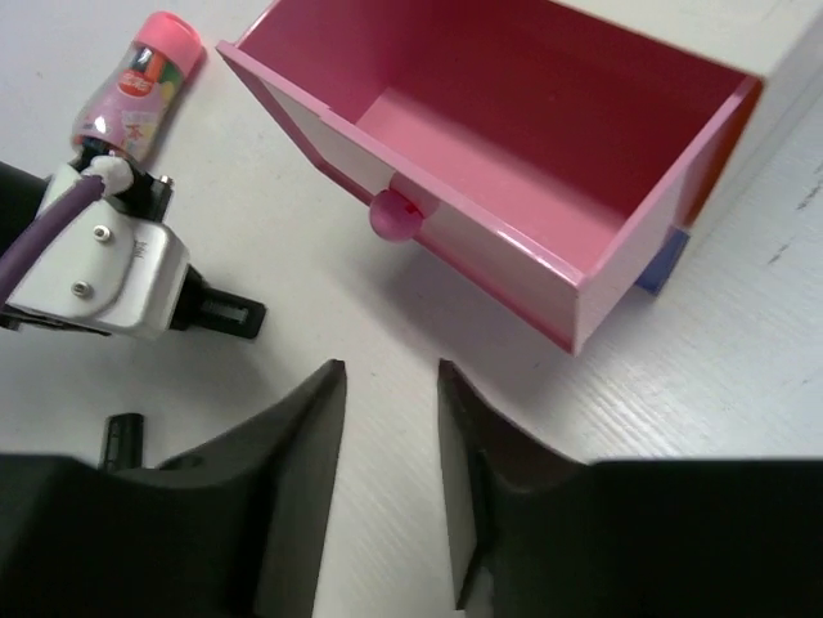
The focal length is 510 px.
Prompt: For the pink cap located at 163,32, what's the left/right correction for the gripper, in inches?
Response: About 7.3in to the left.

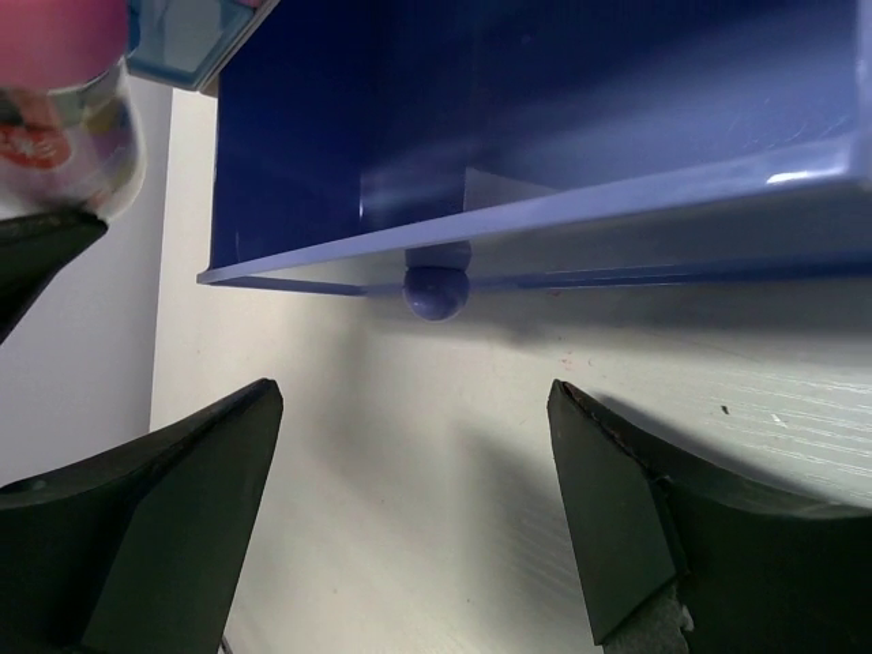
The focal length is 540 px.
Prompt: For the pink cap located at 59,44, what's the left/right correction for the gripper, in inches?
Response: About 3.0in to the left.

